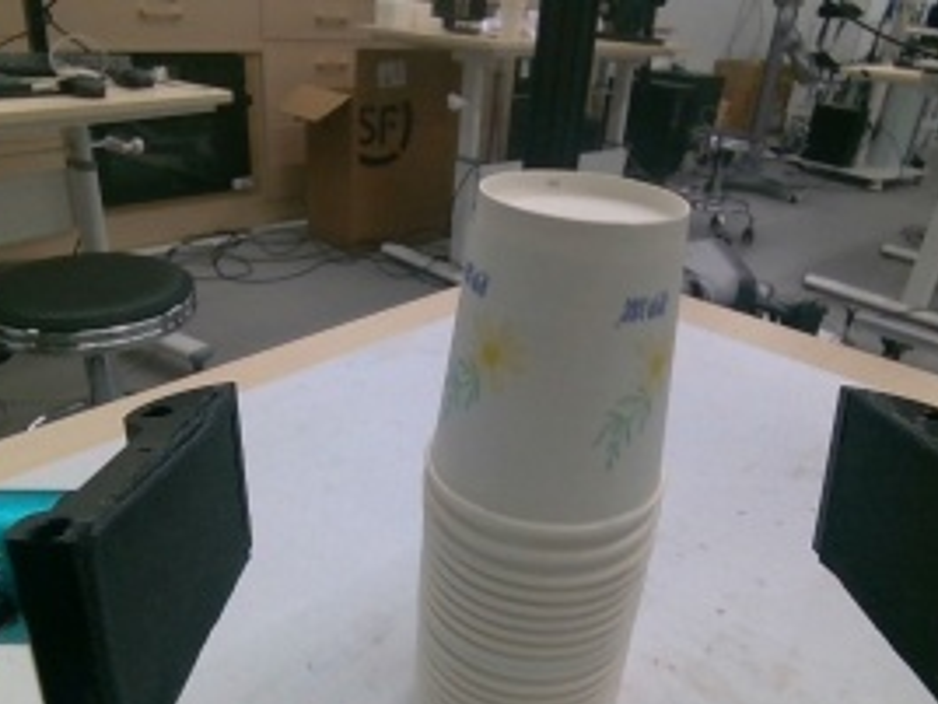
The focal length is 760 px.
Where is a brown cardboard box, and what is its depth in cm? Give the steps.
Location: (379, 124)
Edge pixels: (369, 50), (369, 243)
Span in the image = 243 - 50 = 193 px
True span ≈ 61.6 cm
Distance = focal length · true span / span in the image = 760 · 61.6 / 193 = 242.6 cm
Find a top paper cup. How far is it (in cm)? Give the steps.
Location: (544, 450)
Edge pixels: (539, 520), (578, 171)
Span in the image = √((578 - 539)² + (520 - 171)²) = 351 px
True span ≈ 9.1 cm
Distance = focal length · true span / span in the image = 760 · 9.1 / 351 = 19.7 cm
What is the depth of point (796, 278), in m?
2.794
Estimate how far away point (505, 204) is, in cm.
17.7
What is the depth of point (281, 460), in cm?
41.6
